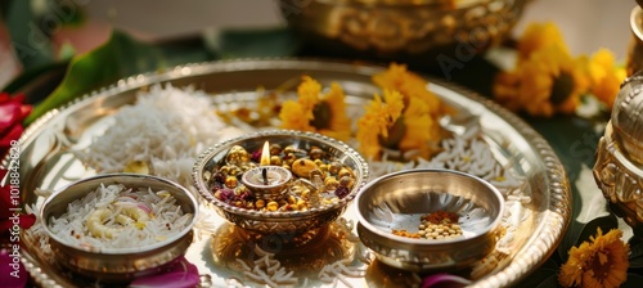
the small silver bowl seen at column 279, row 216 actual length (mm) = 83
